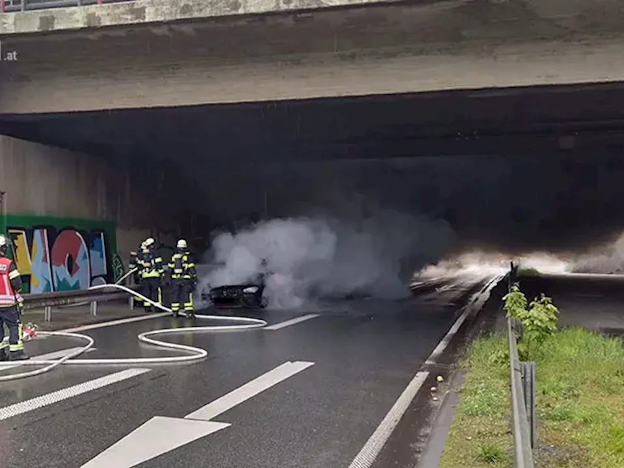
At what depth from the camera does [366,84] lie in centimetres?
1461

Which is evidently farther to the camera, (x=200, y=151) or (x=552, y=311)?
(x=200, y=151)

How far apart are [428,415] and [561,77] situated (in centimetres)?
910

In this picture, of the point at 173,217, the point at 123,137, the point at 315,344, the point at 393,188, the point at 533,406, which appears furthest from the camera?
the point at 393,188

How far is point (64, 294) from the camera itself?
15.2 metres

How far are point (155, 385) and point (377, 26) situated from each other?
8655 mm

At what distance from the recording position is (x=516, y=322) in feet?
32.6

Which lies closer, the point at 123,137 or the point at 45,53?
the point at 45,53

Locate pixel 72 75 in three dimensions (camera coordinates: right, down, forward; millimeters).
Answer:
(-5709, -3789, 16041)

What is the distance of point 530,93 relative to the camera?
564 inches

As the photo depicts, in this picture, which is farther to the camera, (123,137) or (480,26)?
(123,137)

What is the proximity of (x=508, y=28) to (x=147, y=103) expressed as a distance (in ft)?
26.3

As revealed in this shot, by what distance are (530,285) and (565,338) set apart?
2061cm

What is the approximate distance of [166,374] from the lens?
350 inches

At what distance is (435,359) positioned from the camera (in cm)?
1067

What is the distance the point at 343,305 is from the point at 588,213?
26690 millimetres

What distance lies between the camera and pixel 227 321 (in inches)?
611

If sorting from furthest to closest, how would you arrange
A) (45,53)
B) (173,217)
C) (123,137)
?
(173,217) > (123,137) > (45,53)

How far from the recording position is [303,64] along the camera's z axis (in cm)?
1489

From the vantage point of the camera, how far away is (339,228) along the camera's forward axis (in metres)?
26.0

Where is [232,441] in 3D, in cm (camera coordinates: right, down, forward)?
(-70, 181, 595)

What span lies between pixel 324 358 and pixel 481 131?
11.1 meters

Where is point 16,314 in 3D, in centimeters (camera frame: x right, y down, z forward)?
(-421, 115, 955)
